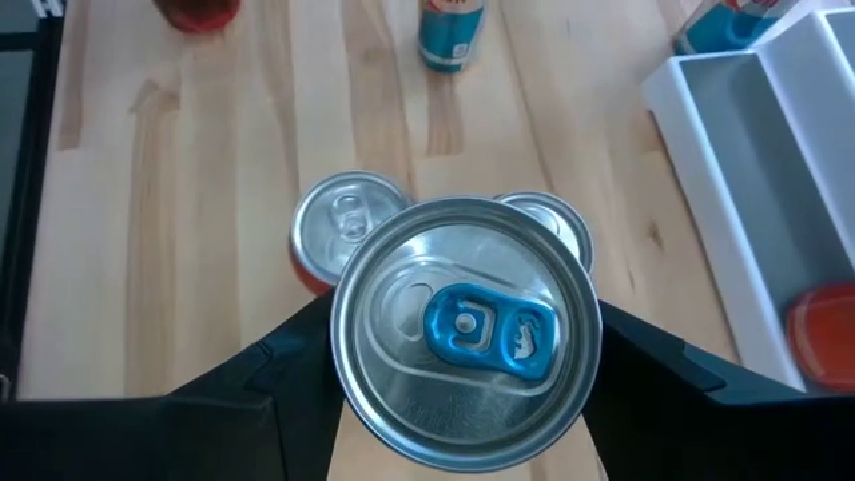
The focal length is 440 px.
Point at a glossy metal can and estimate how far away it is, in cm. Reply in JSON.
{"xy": [354, 199], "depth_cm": 19.5}
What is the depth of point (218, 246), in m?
0.310
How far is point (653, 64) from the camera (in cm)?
37.1
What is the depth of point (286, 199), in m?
0.322
